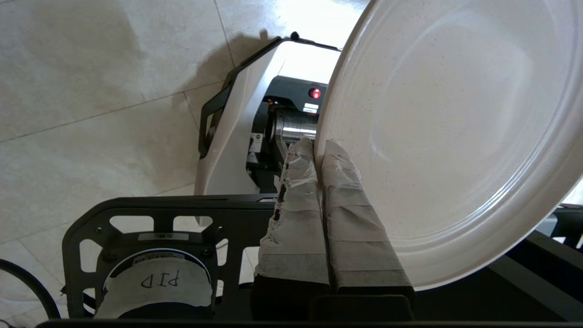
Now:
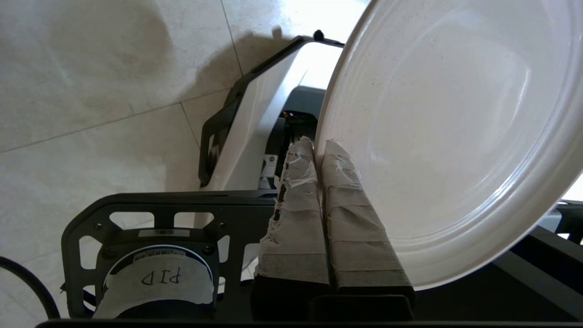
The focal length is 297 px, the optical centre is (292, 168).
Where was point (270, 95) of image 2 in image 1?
[255, 83]
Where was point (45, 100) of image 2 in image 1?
[73, 89]
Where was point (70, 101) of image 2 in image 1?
[93, 90]
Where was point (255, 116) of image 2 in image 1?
[243, 101]
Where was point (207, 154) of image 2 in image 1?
[205, 134]
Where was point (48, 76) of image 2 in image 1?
[76, 69]
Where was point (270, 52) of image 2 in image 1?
[255, 49]
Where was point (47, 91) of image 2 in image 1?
[75, 82]
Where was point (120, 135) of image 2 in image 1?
[133, 119]
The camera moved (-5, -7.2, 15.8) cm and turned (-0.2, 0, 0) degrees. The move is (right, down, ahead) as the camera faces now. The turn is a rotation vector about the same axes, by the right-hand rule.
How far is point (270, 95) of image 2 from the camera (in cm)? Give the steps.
In image 1: (255, 83)
Lens distortion: small
Without the rotation = (255, 83) rotated by (0.2, 0, 0) degrees = (255, 82)
Shift in x = 255 - 270 = -15 px
Pixels from centre = 255 - 292 = -37 px
Depth = (focal length * move right - pixels from centre * move ahead) / shift = (297 * (-5) - (-37) * 15.8) / (-15) = (-1485 - (-584.6)) / (-15) = -900.4 / (-15) = 60.0 cm
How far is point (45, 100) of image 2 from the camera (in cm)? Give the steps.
In image 1: (73, 89)
Lens distortion: small
Without the rotation = (73, 89) rotated by (0.2, 0, 0) degrees = (73, 88)
Shift in x = 73 - 45 = 28 px
Pixels from centre = 73 - 292 = -219 px
Depth = (focal length * move right - pixels from centre * move ahead) / shift = (297 * (-5) - (-219) * 15.8) / 28 = (-1485 - (-3460.2)) / 28 = 1975.2 / 28 = 70.5 cm
